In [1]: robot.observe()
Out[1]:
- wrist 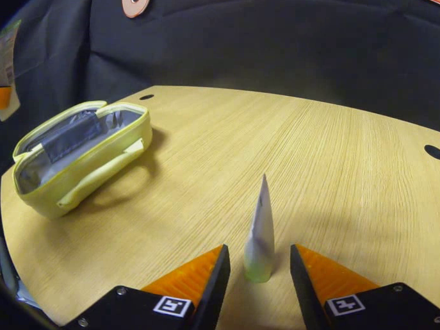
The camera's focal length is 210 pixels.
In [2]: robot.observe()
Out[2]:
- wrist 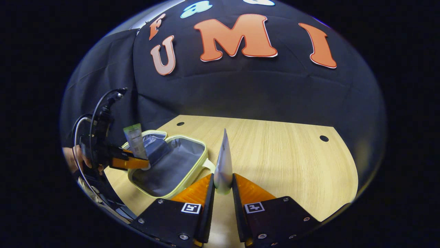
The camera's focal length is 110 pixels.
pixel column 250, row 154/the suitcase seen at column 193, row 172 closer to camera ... The suitcase seen at column 193, row 172.
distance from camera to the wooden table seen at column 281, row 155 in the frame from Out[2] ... 0.357 m.
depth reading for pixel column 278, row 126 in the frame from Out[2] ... 0.525 m.
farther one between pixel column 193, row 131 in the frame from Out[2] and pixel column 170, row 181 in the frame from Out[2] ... Pixel column 193, row 131 in the frame from Out[2].
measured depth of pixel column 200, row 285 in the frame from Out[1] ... 0.093 m.
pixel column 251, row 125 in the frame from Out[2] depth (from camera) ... 0.564 m.
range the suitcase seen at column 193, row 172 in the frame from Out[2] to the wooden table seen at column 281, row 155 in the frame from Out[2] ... 0.319 m.
